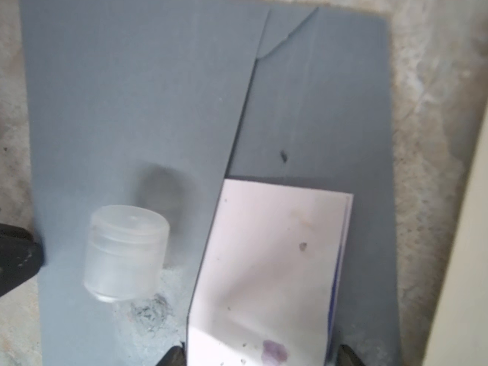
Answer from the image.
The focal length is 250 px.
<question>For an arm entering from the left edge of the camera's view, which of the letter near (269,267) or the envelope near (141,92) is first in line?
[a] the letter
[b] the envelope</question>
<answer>[b]</answer>
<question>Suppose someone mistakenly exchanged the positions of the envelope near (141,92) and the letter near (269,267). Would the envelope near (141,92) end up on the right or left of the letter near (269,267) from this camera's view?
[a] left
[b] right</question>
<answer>[b]</answer>
